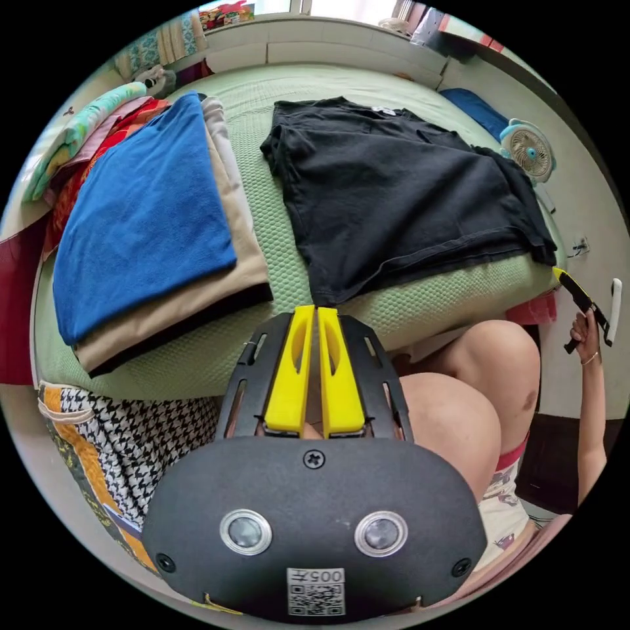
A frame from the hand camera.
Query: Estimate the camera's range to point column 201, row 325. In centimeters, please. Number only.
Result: 17.7
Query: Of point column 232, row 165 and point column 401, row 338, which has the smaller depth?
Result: point column 232, row 165
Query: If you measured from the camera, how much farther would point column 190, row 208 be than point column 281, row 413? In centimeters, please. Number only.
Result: 7.5
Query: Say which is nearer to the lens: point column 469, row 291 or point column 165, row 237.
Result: point column 165, row 237
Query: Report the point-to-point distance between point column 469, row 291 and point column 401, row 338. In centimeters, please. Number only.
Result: 15.5
